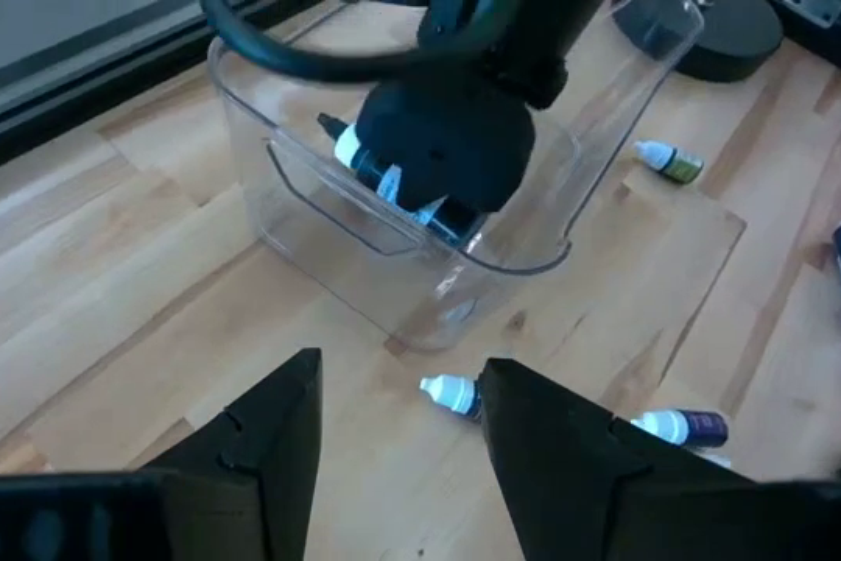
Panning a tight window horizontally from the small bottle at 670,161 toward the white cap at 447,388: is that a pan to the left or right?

left

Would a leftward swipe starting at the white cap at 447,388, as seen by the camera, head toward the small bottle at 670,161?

no

